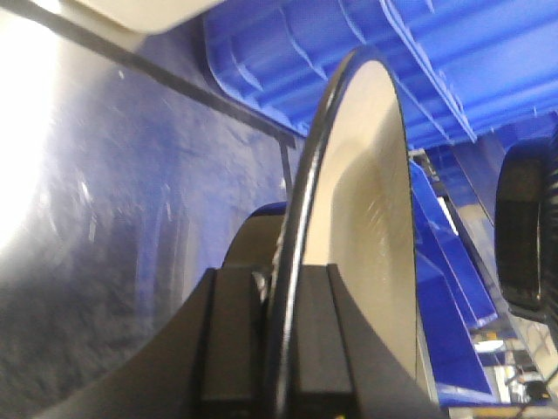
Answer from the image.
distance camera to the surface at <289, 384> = 7.0 cm
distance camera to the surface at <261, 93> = 43.6 cm
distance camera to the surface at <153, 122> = 33.1 cm
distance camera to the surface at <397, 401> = 6.5 cm
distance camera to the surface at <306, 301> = 8.6 cm
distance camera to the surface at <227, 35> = 39.9 cm
